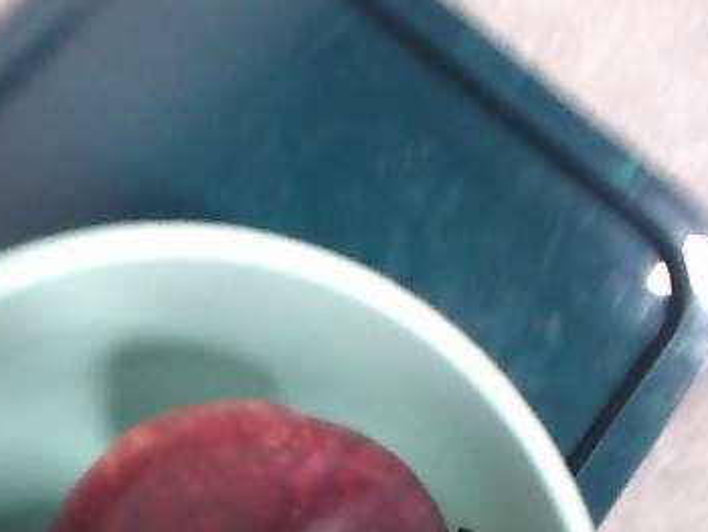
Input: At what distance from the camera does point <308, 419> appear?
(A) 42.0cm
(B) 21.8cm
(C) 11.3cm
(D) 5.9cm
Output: C
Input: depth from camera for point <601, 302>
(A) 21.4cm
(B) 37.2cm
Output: A
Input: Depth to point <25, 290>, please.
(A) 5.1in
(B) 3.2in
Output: A
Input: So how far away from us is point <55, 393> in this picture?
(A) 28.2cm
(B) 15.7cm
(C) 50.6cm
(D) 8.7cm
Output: B
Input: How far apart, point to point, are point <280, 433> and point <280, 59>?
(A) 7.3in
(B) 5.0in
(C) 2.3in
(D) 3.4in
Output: B
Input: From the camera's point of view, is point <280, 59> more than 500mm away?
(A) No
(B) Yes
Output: A
